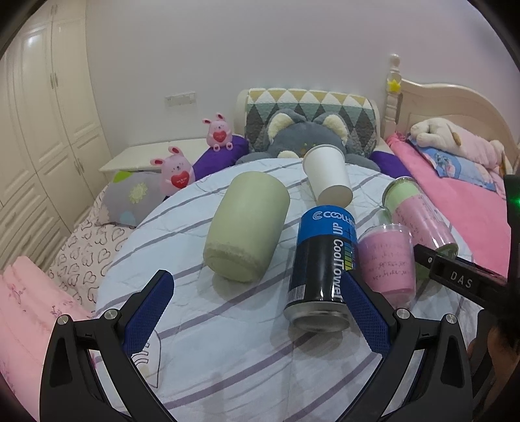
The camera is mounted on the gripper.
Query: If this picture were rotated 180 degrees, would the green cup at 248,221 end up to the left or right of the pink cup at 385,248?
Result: right
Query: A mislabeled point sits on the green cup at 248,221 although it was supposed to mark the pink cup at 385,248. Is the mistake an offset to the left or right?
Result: left
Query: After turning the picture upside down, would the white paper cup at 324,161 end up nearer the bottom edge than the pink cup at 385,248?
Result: yes
